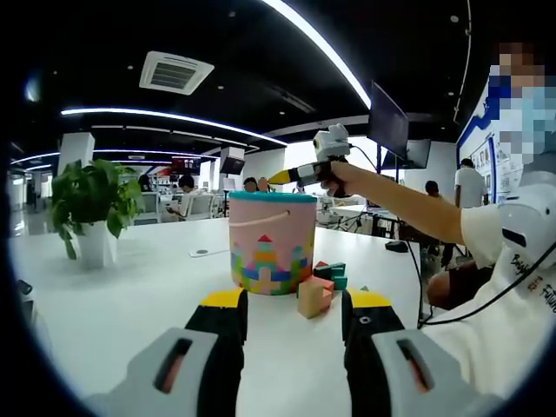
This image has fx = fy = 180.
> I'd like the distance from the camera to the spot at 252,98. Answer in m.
around 3.268 m
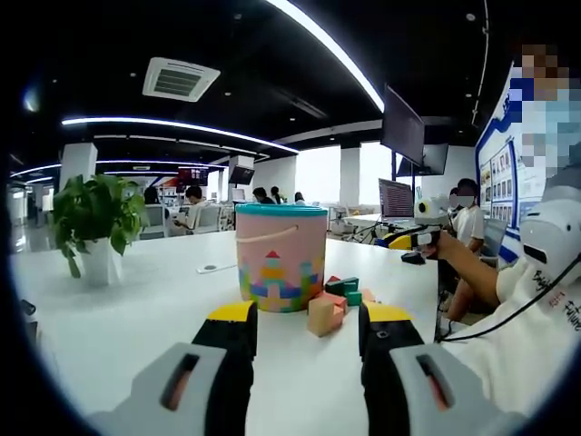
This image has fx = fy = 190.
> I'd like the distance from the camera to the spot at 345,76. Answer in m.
around 2.336 m
